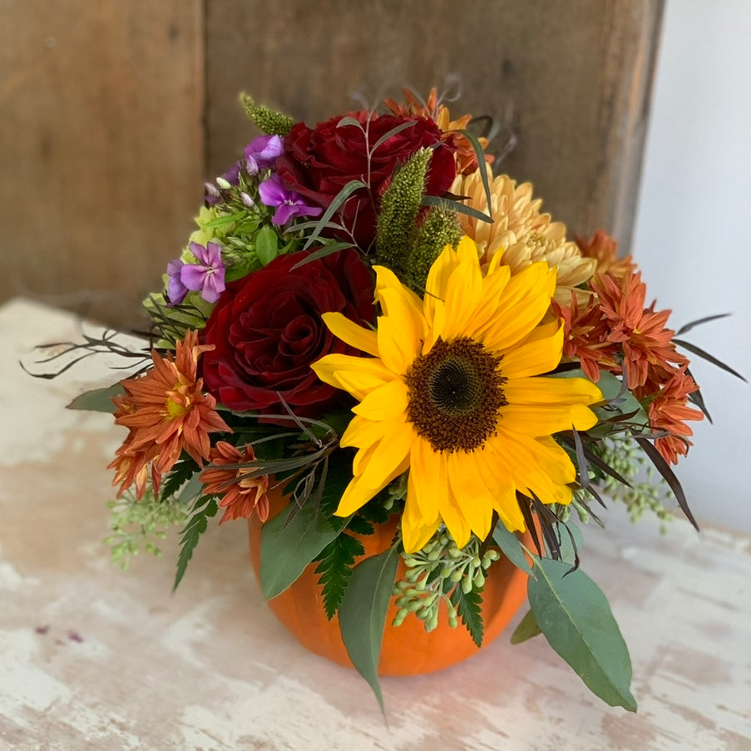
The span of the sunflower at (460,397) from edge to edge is 0.117m.
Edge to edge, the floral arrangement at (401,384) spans 0.248m.
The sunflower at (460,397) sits 0.506m from the camera.
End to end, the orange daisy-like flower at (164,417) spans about 0.072m.
